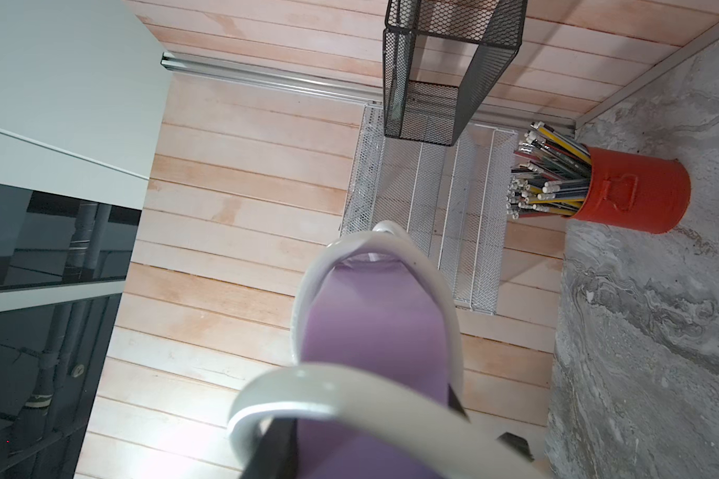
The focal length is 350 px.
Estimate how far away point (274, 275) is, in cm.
77.5
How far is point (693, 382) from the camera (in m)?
0.375
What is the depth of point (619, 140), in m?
0.568
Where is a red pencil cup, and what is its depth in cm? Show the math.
Location: (640, 187)
Opposite edges: (590, 183), (688, 201)
Size in the image = √((688 − 590)² + (201 − 183)²) = 100 px
True size ≈ 11.5 cm
Distance = focal length × true size ÷ size in the image = 350 × 11.5 ÷ 100 = 40.2 cm
